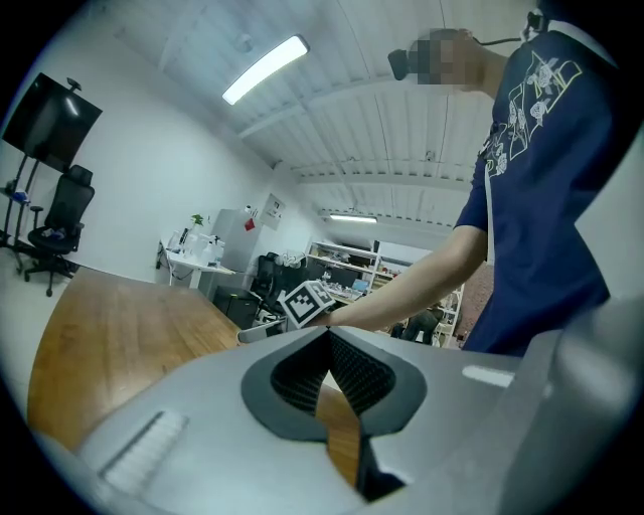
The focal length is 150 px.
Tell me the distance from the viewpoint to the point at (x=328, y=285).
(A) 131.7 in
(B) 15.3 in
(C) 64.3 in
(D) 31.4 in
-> (A) 131.7 in
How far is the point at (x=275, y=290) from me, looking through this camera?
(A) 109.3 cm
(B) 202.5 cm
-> (B) 202.5 cm
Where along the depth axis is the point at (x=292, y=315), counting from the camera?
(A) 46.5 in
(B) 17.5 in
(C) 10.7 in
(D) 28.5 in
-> (C) 10.7 in
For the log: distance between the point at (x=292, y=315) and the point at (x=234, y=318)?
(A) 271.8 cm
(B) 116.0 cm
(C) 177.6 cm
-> (C) 177.6 cm
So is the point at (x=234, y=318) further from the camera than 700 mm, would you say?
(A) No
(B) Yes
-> (B) Yes
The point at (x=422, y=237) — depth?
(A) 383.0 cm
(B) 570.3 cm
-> (A) 383.0 cm
